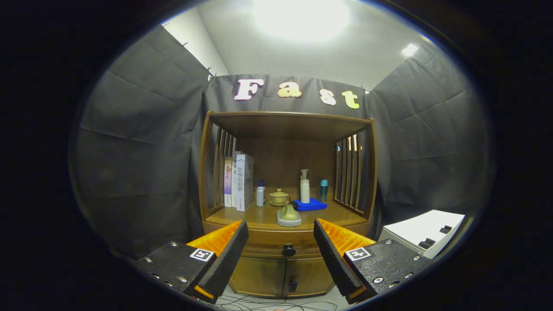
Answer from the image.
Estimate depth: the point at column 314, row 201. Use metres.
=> 0.635 m from the camera.
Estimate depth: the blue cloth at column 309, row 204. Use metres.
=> 0.577 m from the camera.
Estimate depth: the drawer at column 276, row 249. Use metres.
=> 0.355 m from the camera.
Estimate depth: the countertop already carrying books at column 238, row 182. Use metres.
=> 0.515 m from the camera.
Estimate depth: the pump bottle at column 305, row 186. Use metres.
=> 0.645 m from the camera.
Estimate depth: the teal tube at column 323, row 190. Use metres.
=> 0.639 m from the camera.
